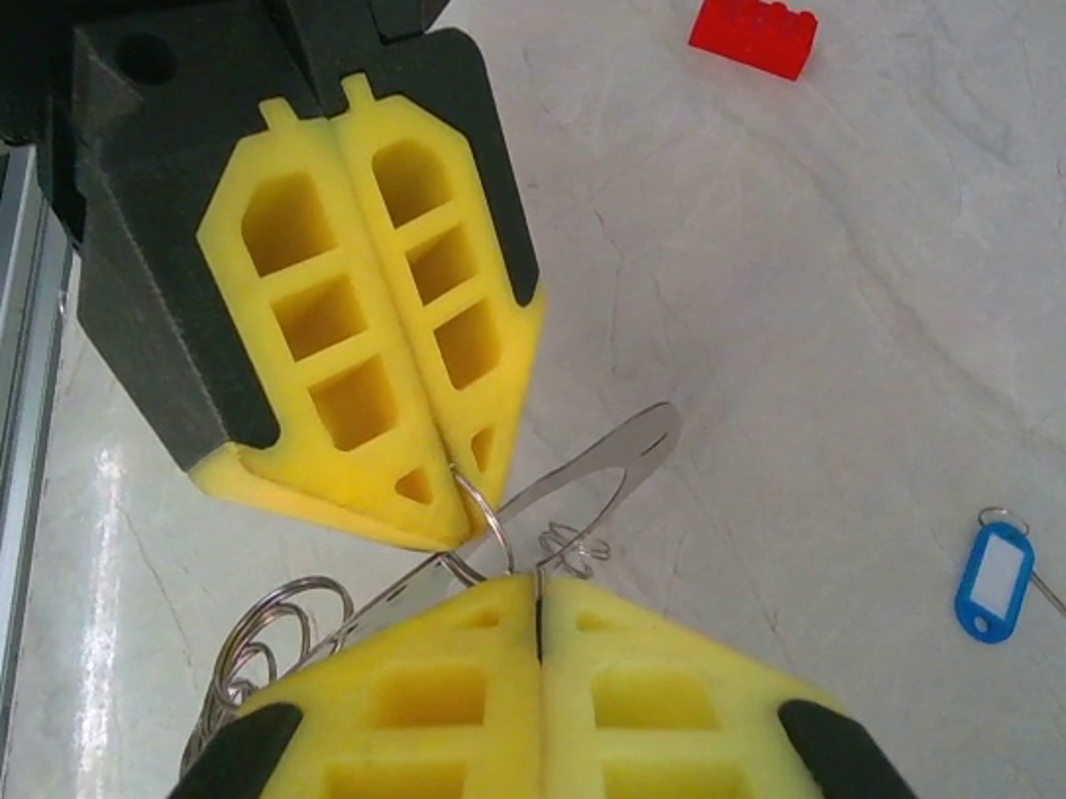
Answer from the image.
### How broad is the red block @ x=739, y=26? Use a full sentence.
The red block @ x=739, y=26 has a width of 3 centimetres.

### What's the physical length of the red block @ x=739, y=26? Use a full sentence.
The maximum extent of the red block @ x=739, y=26 is roughly 6 centimetres.

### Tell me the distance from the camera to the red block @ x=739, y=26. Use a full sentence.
From the viewpoint of this photo, the red block @ x=739, y=26 is 42 centimetres away.

